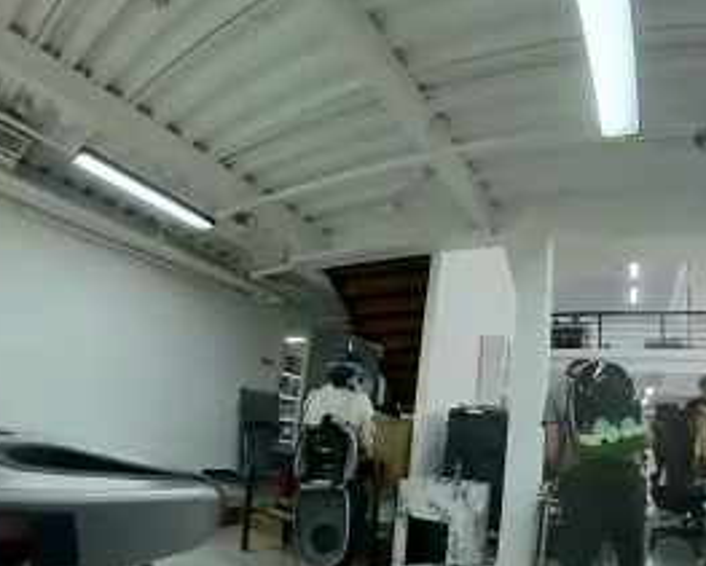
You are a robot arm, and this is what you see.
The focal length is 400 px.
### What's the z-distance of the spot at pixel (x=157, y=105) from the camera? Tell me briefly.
About 2.64 meters from the camera.

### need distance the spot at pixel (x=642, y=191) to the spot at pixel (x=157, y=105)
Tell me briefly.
~3.29 meters

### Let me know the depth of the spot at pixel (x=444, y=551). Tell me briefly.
Approximately 1.94 meters.

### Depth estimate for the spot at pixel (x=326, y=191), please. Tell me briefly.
Estimated at 3.40 meters.

